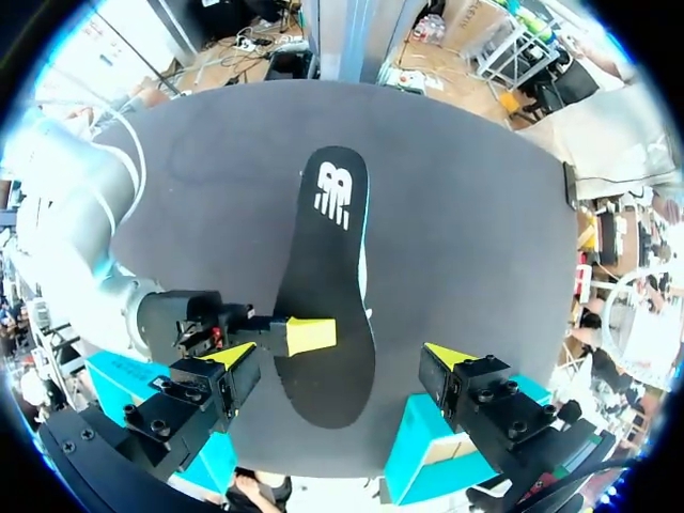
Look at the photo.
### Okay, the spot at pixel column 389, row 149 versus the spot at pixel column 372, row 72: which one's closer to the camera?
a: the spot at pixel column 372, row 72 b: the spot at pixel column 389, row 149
b

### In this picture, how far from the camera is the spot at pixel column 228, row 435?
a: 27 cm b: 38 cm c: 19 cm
b

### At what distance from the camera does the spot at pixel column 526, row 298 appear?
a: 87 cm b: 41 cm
b

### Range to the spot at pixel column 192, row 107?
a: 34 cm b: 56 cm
a

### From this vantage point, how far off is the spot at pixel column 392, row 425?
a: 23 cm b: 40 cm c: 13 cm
b

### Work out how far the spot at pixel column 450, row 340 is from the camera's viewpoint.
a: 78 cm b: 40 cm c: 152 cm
b

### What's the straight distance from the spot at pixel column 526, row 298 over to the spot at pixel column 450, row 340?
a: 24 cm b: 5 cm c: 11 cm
a

